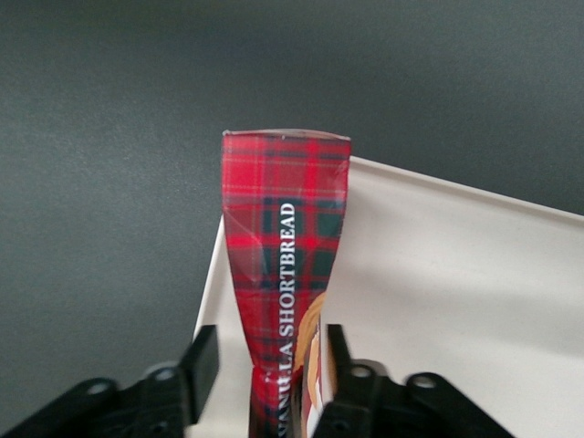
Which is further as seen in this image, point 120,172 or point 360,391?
point 120,172

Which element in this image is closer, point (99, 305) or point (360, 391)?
point (360, 391)

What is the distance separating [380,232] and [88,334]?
18.2 cm

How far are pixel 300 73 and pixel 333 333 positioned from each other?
0.152m

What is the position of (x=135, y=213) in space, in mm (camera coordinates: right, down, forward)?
(-92, -6, 205)

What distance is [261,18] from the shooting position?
0.210 metres

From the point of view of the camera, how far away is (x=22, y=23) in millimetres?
199

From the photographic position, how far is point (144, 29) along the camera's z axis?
0.671 feet

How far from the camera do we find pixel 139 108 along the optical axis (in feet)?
0.672

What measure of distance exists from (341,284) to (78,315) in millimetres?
155

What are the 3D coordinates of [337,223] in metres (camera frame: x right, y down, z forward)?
(0.014, 0.000, 0.115)

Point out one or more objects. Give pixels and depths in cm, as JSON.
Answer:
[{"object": "pale tray", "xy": [439, 293], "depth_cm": 21.9}, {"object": "red cookie box", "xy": [287, 228], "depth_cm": 11.3}]

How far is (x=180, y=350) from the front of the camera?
20.8 cm

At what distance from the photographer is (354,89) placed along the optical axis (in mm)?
215

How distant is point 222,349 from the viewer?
0.210 meters

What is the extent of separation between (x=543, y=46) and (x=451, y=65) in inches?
2.45

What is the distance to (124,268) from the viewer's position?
20.5 cm
